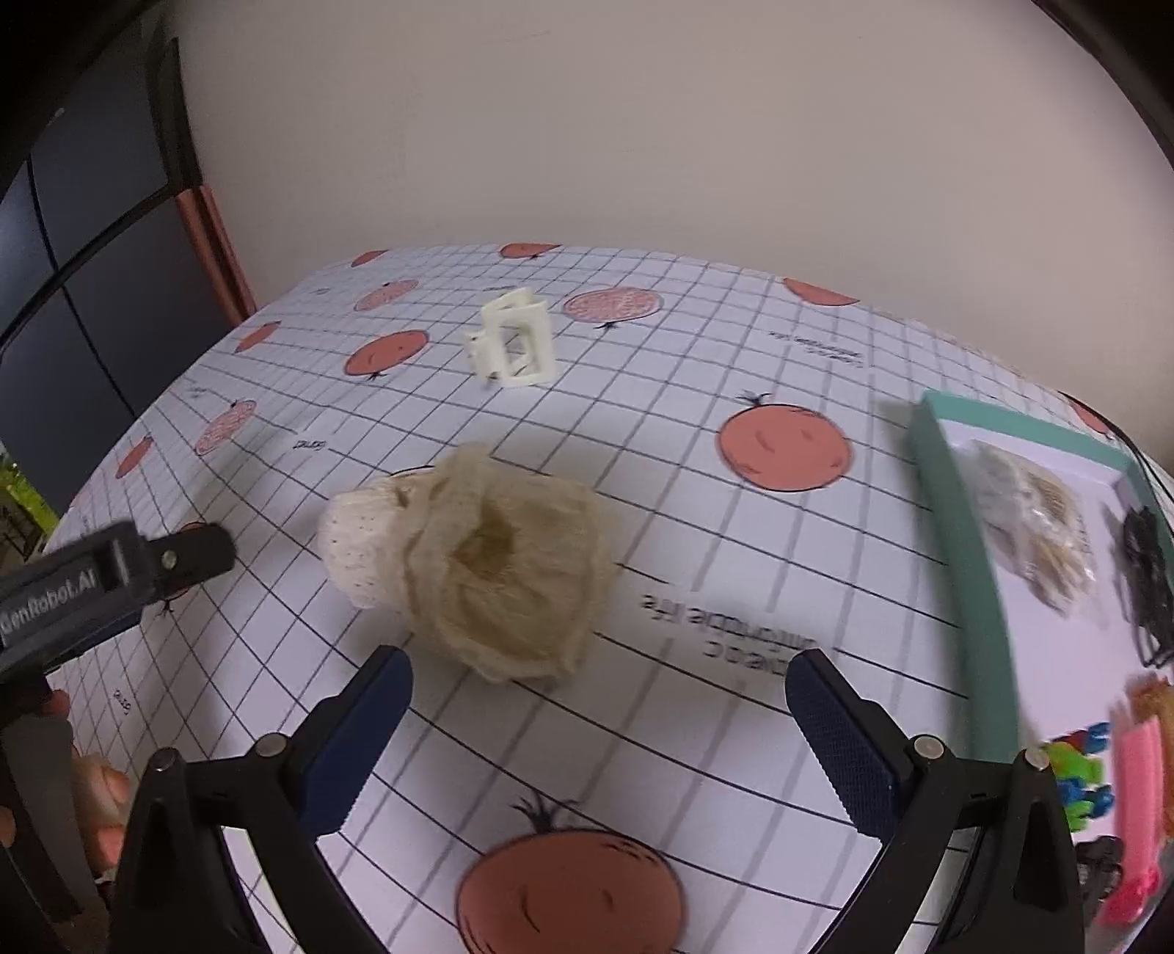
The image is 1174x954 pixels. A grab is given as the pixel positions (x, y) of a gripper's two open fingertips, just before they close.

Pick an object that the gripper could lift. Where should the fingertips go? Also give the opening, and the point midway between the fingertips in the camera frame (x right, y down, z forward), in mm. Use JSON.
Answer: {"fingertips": [[404, 662], [517, 467]], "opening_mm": 90, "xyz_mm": [-48, 13, 160]}

